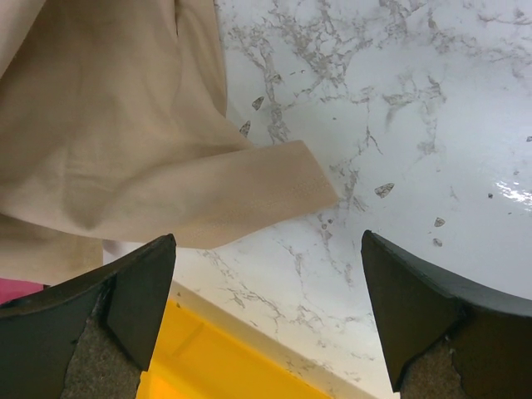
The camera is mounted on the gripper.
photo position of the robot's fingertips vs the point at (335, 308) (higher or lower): higher
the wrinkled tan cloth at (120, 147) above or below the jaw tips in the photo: above
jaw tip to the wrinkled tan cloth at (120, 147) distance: 140 mm
